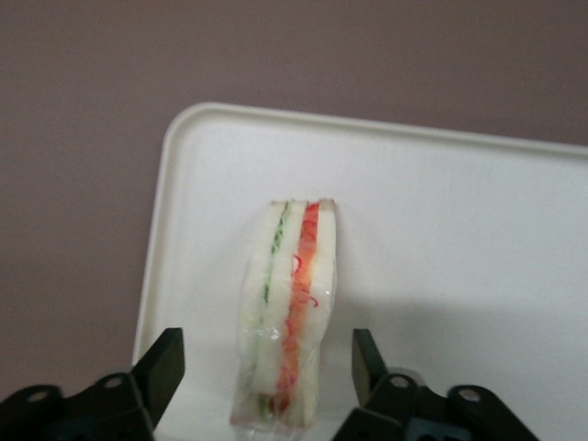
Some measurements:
**Which of the two, the sandwich at pixel 286,312 or the cream tray at pixel 460,239, is closer to the fingers of the gripper?**
the sandwich

